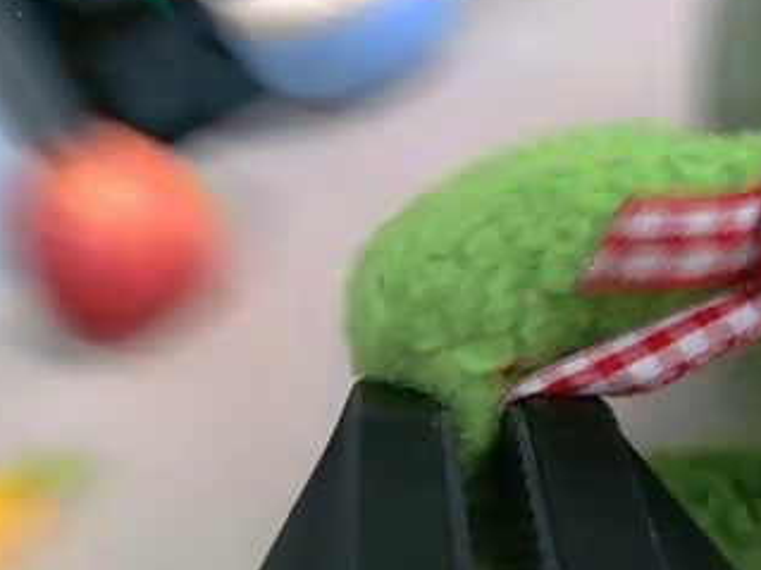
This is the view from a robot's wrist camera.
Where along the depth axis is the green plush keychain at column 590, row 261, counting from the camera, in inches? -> about 3.2 in
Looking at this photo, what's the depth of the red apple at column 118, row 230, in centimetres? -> about 38.7 cm
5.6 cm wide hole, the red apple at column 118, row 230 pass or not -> no
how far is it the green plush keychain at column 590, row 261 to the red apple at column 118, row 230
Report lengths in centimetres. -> about 33.0 cm
